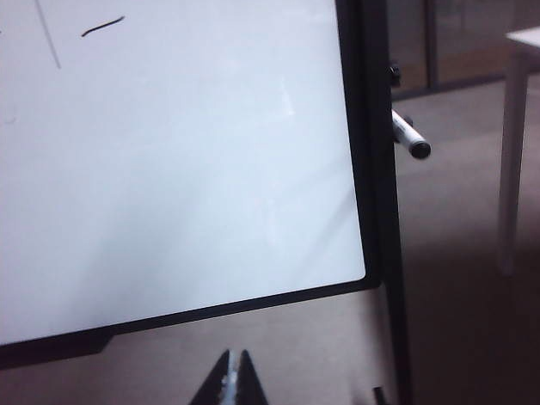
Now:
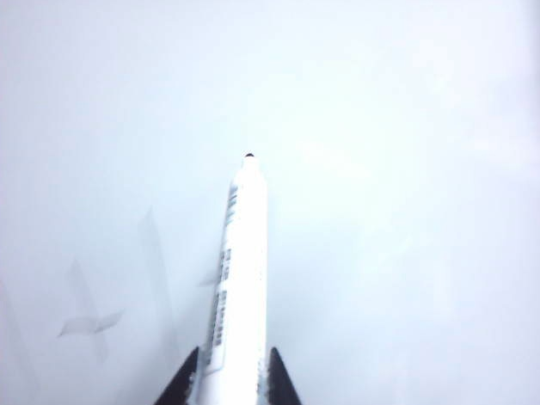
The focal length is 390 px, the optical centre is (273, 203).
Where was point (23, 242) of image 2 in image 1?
out of view
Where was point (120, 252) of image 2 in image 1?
out of view
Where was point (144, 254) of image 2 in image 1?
out of view
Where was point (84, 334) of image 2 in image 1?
out of view
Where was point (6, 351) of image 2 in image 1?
out of view
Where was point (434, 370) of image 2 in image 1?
[254, 11]
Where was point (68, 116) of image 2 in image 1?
out of view
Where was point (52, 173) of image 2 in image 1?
out of view
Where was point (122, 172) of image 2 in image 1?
out of view
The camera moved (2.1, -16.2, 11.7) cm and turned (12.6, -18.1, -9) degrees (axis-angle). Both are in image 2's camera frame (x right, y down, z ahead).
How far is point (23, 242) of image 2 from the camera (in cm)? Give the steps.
Match in image 1: out of view, so can't triangulate
Estimated depth ≈ 28.6 cm
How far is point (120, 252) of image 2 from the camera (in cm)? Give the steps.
Match in image 1: out of view, so can't triangulate
Estimated depth ≈ 25.9 cm
